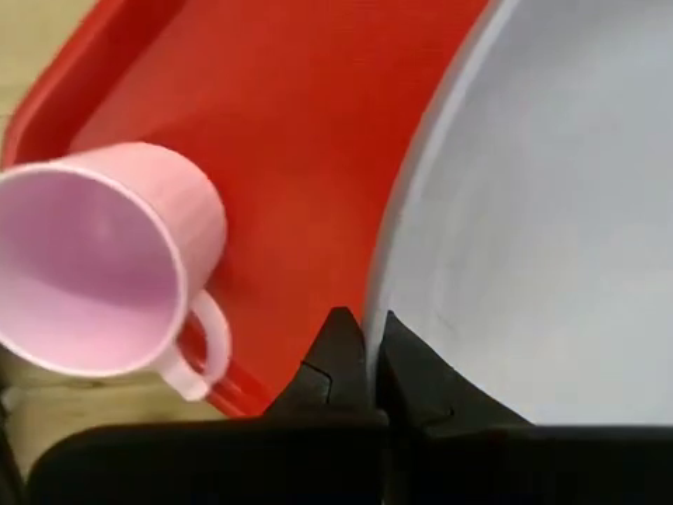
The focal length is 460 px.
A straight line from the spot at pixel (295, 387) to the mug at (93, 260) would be 20 cm long.
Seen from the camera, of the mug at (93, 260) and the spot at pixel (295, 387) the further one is the mug at (93, 260).
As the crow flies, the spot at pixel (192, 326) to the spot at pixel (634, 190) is 21 cm.
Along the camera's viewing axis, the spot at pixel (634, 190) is 14 cm out.
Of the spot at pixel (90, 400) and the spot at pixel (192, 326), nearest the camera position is the spot at pixel (192, 326).
